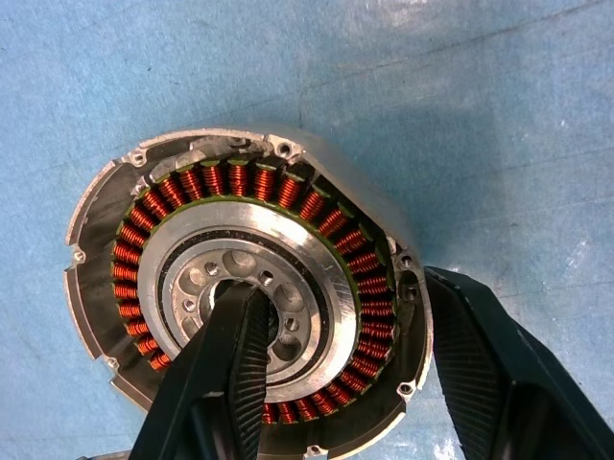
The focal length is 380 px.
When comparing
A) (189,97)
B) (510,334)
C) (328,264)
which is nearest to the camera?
(510,334)

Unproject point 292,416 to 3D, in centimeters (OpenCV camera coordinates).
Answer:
(-0.4, 5.3, 10.8)

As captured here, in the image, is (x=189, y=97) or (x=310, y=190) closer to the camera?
(x=310, y=190)

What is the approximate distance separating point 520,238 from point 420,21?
0.206 ft

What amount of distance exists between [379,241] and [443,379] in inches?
1.50

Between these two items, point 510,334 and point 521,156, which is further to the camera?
point 521,156

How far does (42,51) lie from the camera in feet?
0.385

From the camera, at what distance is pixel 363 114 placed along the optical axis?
0.333 ft

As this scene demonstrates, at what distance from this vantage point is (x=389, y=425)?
0.309 feet

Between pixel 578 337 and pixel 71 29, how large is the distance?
6.98 inches

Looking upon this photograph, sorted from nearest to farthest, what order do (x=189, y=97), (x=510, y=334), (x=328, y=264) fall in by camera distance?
(x=510, y=334) < (x=328, y=264) < (x=189, y=97)

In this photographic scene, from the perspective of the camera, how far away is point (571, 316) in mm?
109

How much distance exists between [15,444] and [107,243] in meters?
0.171

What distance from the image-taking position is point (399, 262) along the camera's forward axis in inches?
3.38

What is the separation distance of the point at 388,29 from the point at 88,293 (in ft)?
0.353

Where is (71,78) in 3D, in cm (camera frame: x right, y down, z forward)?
(-7.5, -4.9, 11.9)

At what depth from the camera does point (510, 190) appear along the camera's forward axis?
0.100 m

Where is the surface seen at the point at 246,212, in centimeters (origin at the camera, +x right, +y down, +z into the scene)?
(-1.4, -0.5, 8.9)

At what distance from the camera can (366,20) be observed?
9.3cm

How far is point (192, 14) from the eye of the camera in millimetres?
103

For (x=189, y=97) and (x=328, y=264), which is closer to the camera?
(x=328, y=264)

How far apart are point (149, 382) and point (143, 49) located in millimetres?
99

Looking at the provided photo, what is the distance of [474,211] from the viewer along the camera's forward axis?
104 millimetres
